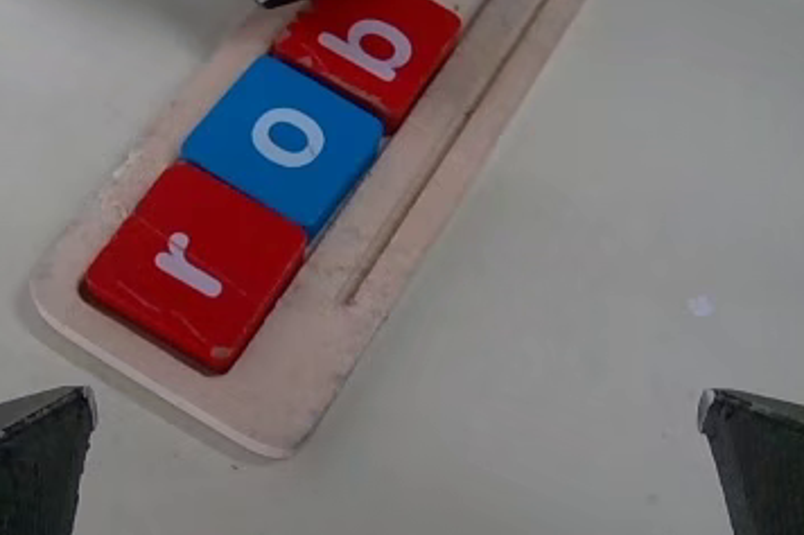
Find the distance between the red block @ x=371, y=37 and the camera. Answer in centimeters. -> 18.9 cm
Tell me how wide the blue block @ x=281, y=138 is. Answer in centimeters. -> 3.2 cm
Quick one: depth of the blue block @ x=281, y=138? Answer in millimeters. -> 177 mm
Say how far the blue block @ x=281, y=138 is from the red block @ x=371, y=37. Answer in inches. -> 1.3 in
